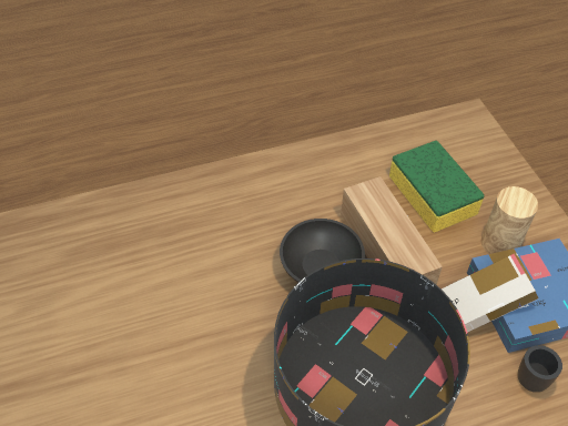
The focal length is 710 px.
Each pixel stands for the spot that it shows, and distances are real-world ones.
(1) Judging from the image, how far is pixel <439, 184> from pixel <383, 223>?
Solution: 0.099 m
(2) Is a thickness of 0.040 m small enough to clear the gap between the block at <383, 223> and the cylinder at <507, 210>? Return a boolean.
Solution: true
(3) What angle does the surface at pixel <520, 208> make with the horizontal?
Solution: 0°
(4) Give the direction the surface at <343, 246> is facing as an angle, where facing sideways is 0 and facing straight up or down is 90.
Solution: 51°
